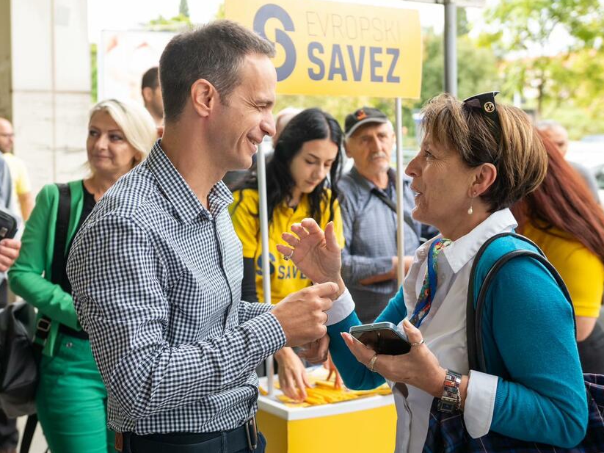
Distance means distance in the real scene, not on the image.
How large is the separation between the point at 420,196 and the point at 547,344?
58 cm

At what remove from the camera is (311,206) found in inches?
155

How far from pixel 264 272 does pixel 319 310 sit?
1.56 m

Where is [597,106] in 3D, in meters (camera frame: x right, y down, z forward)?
(12.38, -5.05, 32.43)

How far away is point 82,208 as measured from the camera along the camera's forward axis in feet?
10.4

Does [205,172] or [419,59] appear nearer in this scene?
[205,172]

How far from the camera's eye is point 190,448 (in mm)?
1850

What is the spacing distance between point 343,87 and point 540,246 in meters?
1.12

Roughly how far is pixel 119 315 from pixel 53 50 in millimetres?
8176

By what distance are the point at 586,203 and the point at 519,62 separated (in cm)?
2402

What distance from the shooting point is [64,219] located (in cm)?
314

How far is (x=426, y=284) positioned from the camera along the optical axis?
2.10m

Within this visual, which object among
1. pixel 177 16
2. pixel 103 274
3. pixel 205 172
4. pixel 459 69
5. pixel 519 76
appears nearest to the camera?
pixel 103 274

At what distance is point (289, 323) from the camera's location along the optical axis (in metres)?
1.77

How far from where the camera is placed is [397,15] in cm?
375

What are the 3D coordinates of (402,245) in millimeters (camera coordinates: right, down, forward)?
(489, 93, 3745)

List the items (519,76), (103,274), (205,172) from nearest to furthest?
1. (103,274)
2. (205,172)
3. (519,76)

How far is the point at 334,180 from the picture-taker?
13.6ft

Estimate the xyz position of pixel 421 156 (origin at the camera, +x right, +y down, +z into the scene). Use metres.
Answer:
(0.34, -0.20, 2.16)

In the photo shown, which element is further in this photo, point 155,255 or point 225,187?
point 225,187

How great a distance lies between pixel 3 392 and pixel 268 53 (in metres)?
1.97

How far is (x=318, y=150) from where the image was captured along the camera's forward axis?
12.7ft
